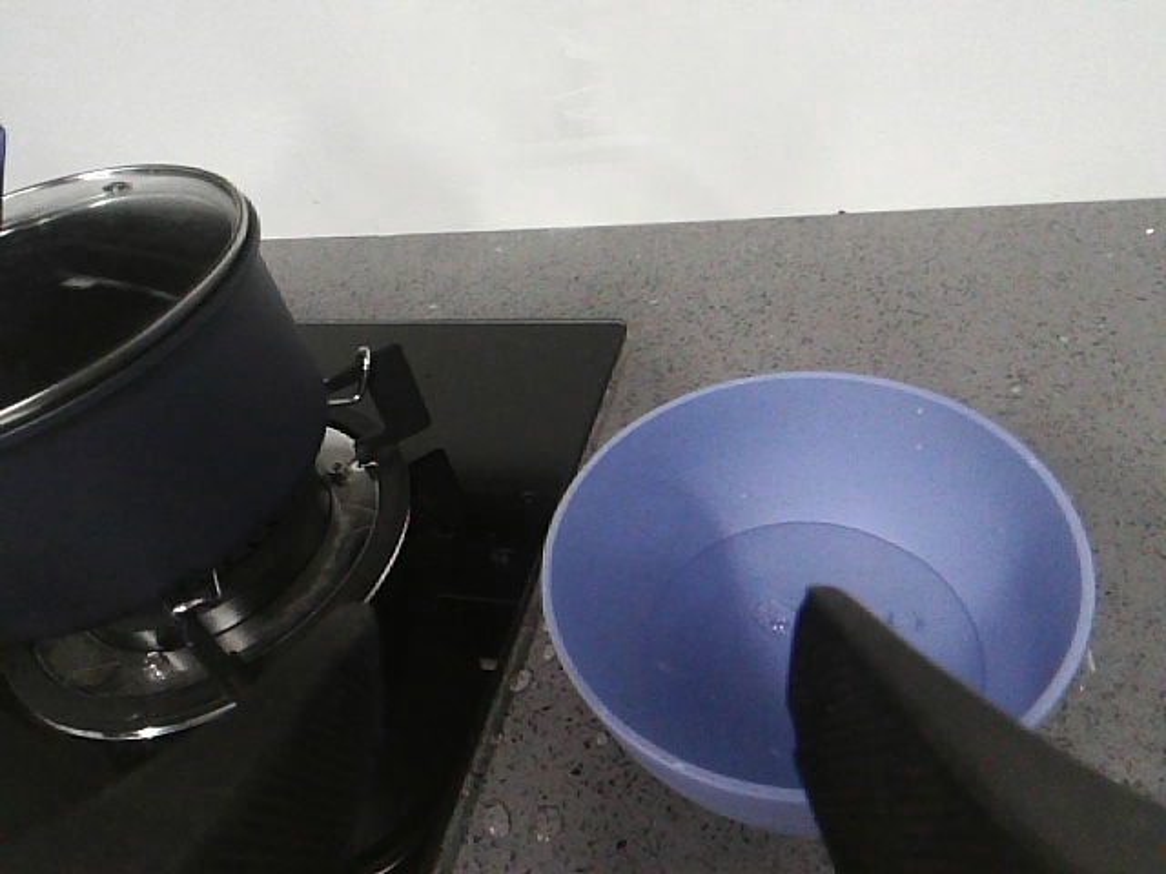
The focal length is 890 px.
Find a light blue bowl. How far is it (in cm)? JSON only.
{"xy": [758, 490], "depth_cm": 31.9}
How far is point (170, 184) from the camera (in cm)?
34.5
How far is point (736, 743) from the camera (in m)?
0.275
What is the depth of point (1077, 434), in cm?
35.3
